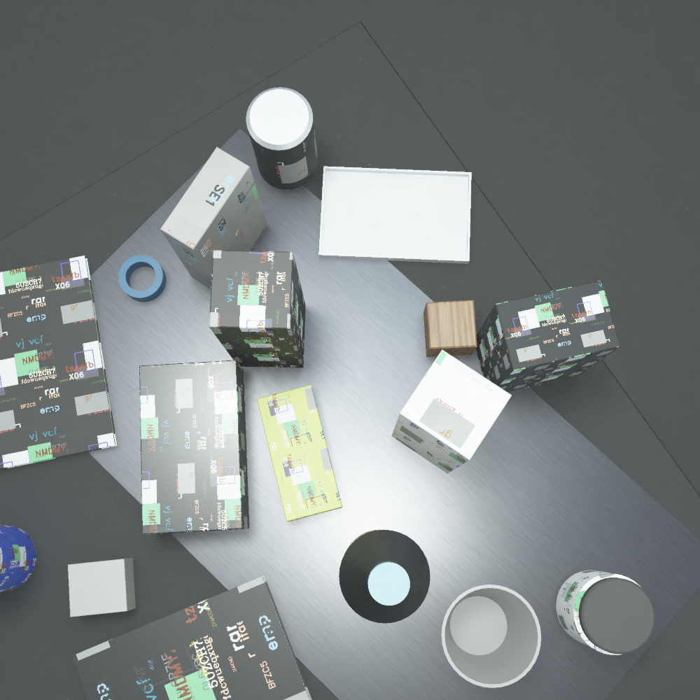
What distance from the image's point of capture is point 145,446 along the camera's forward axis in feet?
3.099

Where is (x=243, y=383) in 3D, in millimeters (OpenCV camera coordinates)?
(-112, 35, 1017)

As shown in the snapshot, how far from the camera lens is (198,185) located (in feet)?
2.881

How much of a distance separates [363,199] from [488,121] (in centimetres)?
75.7

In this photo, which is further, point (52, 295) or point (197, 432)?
point (52, 295)

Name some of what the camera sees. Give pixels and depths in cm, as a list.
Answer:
- box (193, 447): 94.4 cm
- tray (395, 215): 104.9 cm

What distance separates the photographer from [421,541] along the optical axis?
0.988m

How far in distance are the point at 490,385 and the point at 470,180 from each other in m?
0.319

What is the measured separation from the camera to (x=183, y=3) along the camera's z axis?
69.92 inches

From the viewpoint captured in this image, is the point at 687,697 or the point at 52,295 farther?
the point at 52,295

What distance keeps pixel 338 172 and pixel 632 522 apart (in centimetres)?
48.5

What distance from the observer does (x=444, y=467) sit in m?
0.970

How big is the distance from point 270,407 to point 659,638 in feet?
1.498

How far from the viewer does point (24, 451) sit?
99.6 centimetres

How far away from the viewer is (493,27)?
1.762 m

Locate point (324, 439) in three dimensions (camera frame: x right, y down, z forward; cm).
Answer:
(-2.6, 9.1, 98.0)

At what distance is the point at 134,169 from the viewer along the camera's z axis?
3.492ft

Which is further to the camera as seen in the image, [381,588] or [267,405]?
[267,405]
